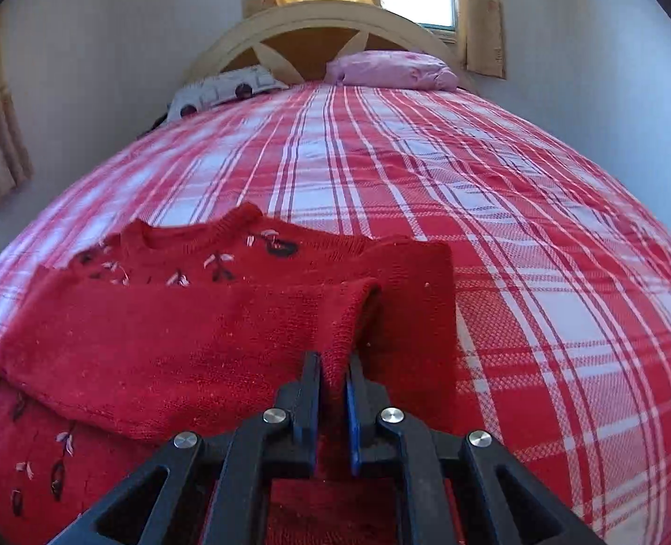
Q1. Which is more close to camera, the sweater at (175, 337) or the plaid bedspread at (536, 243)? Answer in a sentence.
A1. Measured from the camera, the closer of the sweater at (175, 337) and the plaid bedspread at (536, 243) is the sweater.

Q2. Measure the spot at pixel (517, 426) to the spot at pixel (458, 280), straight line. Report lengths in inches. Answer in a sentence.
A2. Going straight from the spot at pixel (517, 426) to the spot at pixel (458, 280) covers 3.9 inches.

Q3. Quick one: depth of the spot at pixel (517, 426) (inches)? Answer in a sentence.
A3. The distance between the lens and the spot at pixel (517, 426) is 3.9 inches.

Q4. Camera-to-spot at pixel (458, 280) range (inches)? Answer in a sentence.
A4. The distance from the camera to the spot at pixel (458, 280) is 6.8 inches.

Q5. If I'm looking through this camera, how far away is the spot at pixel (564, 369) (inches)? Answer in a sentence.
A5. The spot at pixel (564, 369) is at a depth of 4.5 inches.

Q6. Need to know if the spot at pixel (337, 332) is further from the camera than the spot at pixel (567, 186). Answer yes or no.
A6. no

